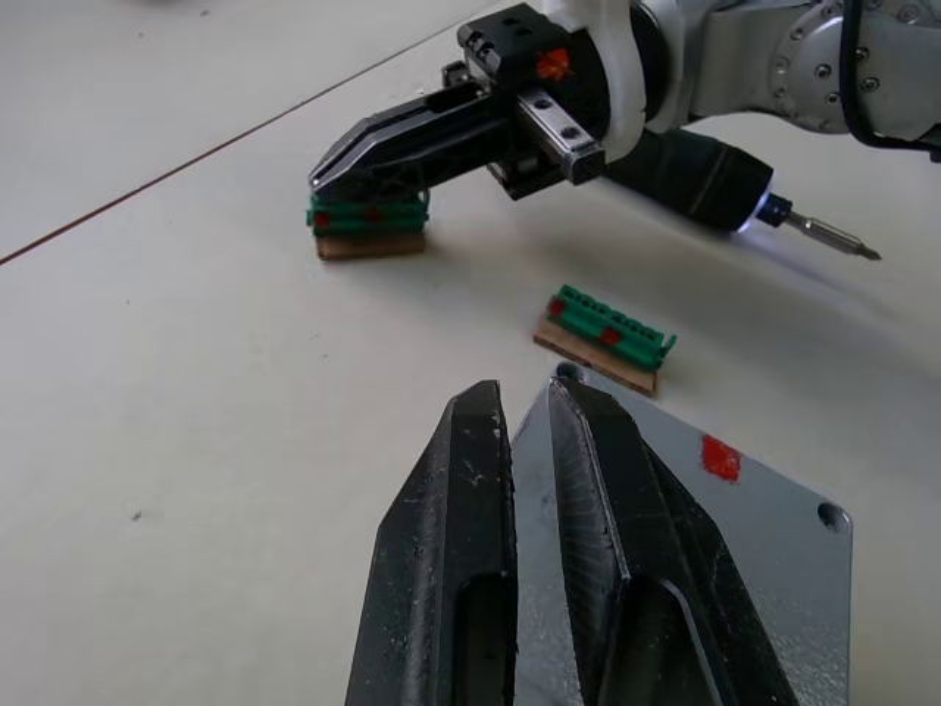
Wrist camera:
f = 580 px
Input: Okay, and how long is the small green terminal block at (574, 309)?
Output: 0.049m
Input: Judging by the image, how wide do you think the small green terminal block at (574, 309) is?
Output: 0.015m
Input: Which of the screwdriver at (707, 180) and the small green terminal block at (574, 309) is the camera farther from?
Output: The screwdriver
